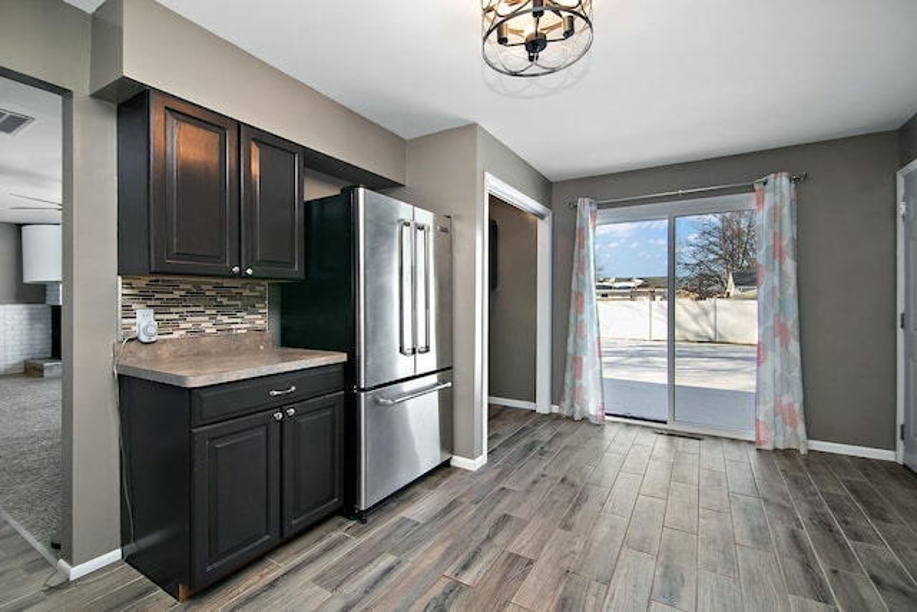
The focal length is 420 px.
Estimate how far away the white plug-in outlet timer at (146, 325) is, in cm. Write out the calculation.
Endpoints: (145, 307), (146, 343)
Physical size ≈ 17.4 cm
Size in pixels = √((146 − 145)² + (343 − 307)²) = 36 px
Distance = focal length × physical size / size in pixels = 420 × 17.4 / 36 = 203.0 cm
